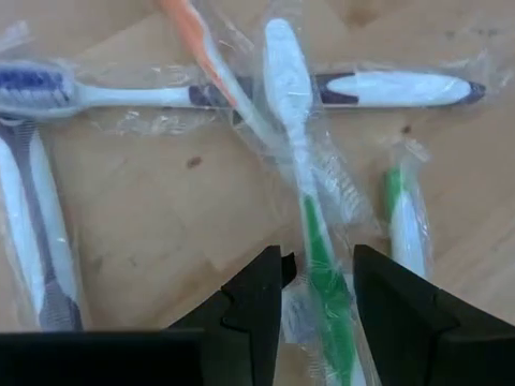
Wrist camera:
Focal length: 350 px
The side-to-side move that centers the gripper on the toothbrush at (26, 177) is 0.094 m left.
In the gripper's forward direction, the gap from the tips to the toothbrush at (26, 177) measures 0.011 m.
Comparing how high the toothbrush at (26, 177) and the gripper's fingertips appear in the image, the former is higher.
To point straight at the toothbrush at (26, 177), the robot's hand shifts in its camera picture up.
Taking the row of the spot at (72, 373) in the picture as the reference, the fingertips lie above it.
